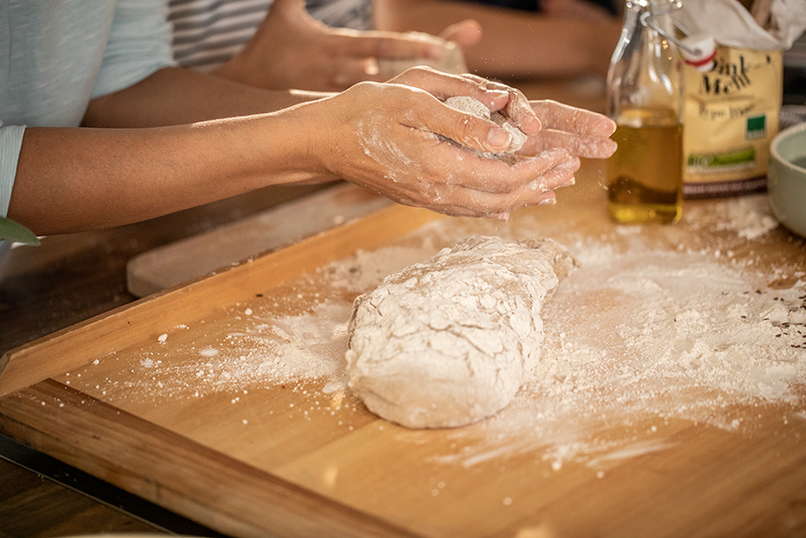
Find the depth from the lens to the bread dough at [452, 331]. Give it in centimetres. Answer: The depth is 65.4 centimeters.
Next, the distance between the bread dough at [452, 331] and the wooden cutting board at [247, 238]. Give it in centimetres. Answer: roughly 34.5 centimeters
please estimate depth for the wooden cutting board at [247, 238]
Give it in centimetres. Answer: Maybe 94.9 centimeters.
